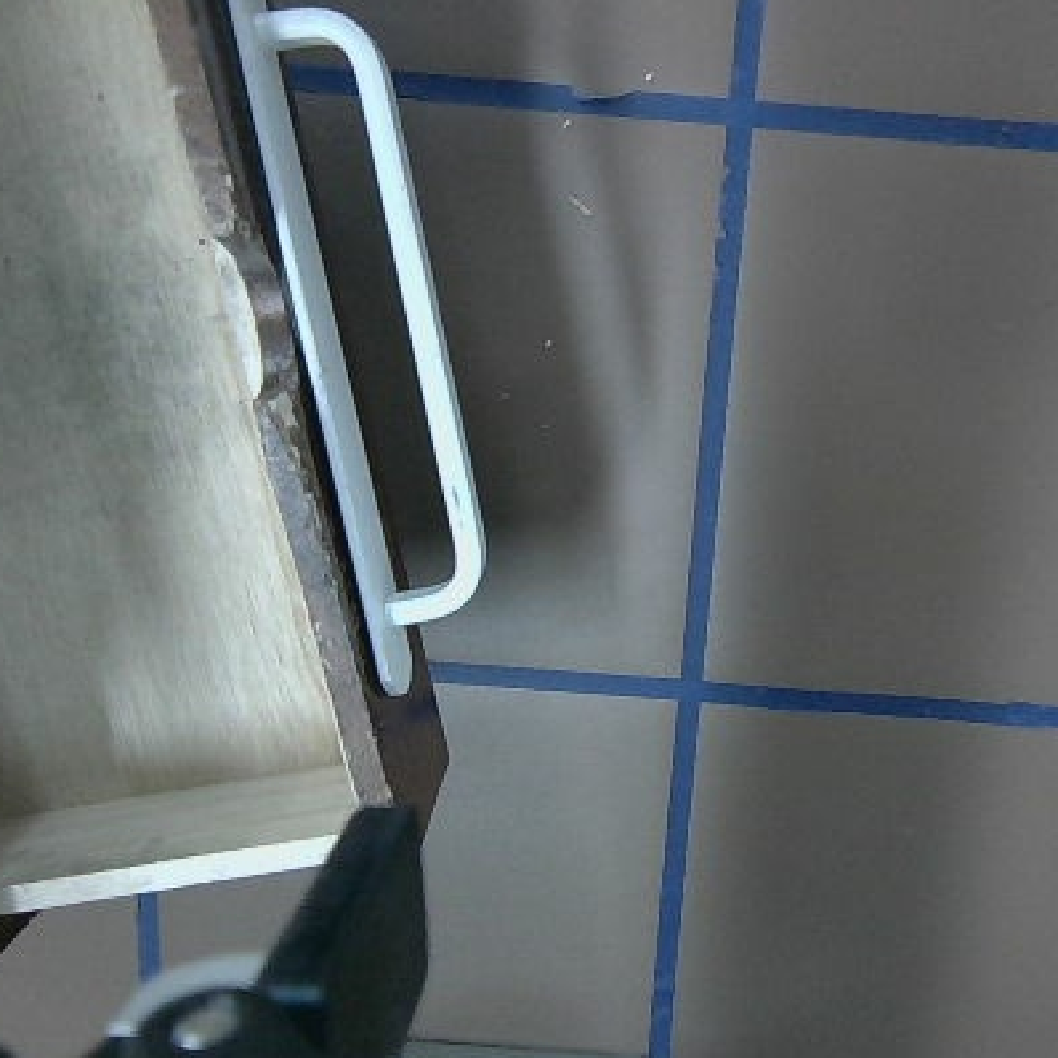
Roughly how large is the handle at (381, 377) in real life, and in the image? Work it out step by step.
Physical size ≈ 16.6 cm
Edges: (302, 8), (433, 619)
Size in pixels = √((433 − 302)² + (619 − 8)²) = 625 px
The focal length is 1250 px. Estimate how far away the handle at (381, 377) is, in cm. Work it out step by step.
Distance from the camera = focal length × physical size ÷ size in pixels = 1250 × 16.6 ÷ 625 = 33.2 cm
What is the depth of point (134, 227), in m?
0.373
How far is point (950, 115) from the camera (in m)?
0.464
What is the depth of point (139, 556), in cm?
39.8
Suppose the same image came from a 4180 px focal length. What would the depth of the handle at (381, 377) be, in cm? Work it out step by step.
Distance from the camera = focal length × physical size ÷ size in pixels = 4180 × 16.6 ÷ 625 = 111.0 cm
